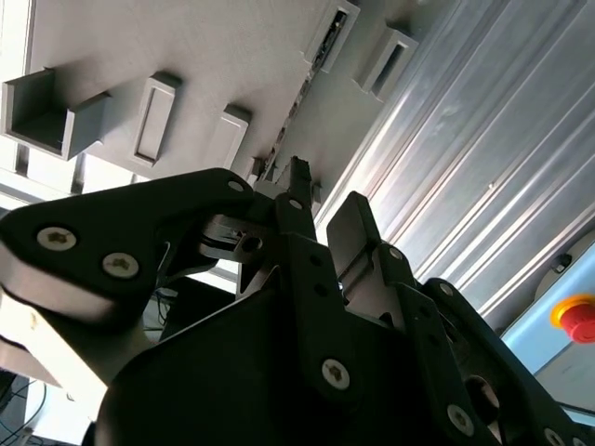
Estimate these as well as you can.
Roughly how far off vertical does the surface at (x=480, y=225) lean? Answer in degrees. 90
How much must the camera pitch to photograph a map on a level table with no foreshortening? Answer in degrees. 33
